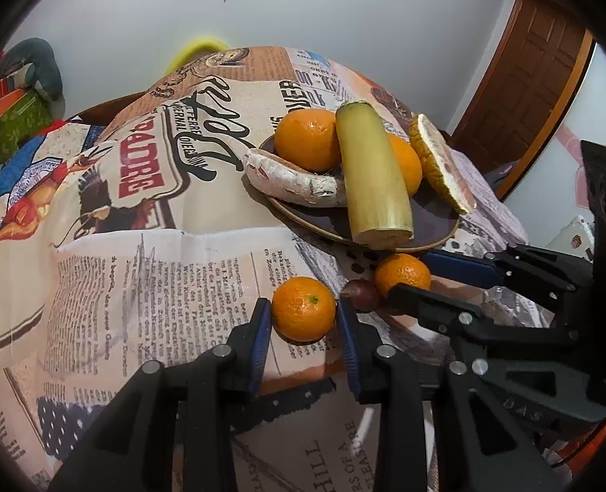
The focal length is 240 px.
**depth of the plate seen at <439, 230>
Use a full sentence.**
The plate seen at <439, 230> sits 170 mm from the camera.

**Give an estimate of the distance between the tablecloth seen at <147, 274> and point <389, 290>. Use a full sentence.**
The distance from the tablecloth seen at <147, 274> to point <389, 290> is 137 mm.

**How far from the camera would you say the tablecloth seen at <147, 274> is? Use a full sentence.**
The camera depth at the tablecloth seen at <147, 274> is 117 mm.

